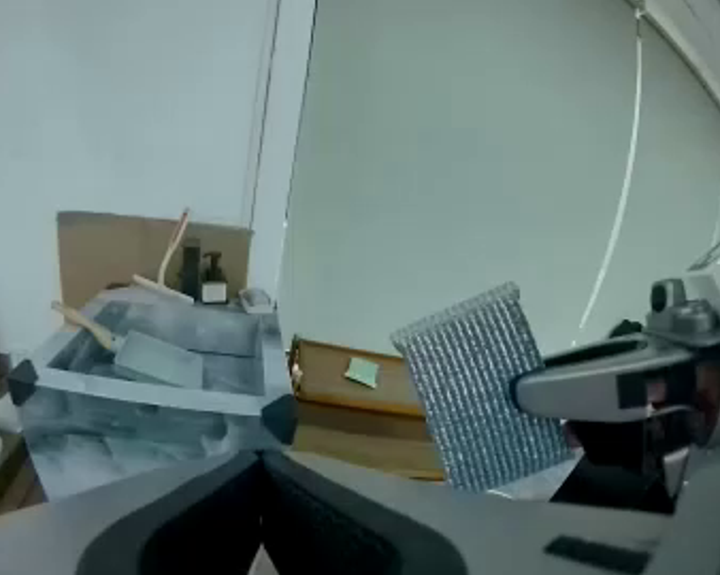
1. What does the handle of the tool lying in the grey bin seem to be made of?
Light-coloured wood
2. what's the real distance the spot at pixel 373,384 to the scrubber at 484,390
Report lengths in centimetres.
72.7cm
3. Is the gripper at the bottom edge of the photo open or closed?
It looks closed, with its two dark fingertips meeting in the middle.
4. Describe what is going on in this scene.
A gripper on the right holds up a silvery-blue, ribbed rectangular item in front of a pale wall. On the left is a grey, open-topped bin with a wooden-handled tool lying in it, and dark bottles and another long-handled tool stand behind it. A shallow brown tray with a small green item sits lower down in the middle.
